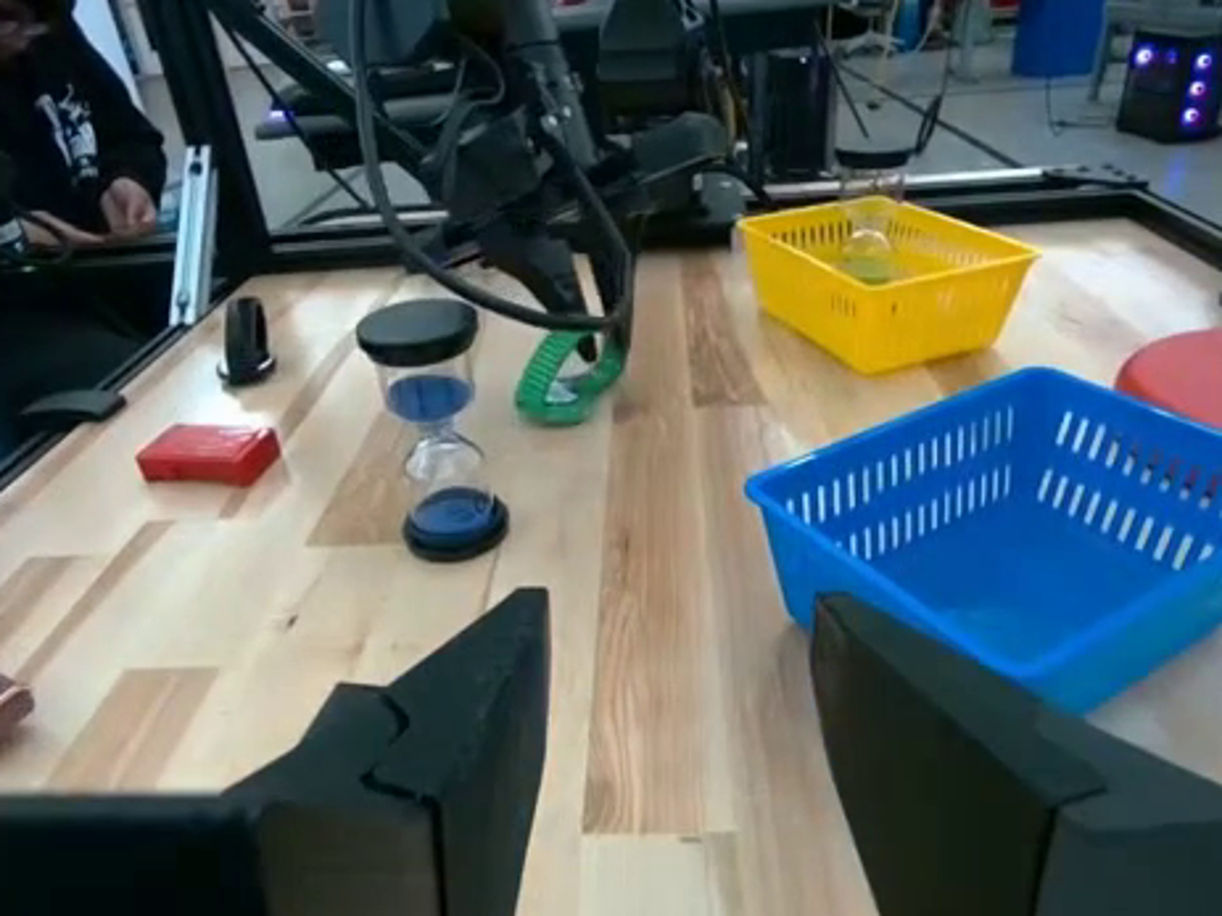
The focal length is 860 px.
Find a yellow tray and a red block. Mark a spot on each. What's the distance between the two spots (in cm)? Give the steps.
Yellow tray: at (919, 318), depth ≈ 46.1 cm
Red block: at (196, 452), depth ≈ 43.2 cm
Offset across the image ≈ 38.3 cm
Depth offset = 46.1 - 43.2 = 2.9 cm
Straight-line distance = sqrt(offset across the image^2 + depth offset^2) = sqrt(38.3^2 + 2.9^2) = 38.4 cm
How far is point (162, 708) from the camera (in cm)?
30.2
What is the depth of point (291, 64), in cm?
66.0
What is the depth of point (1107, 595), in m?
0.310
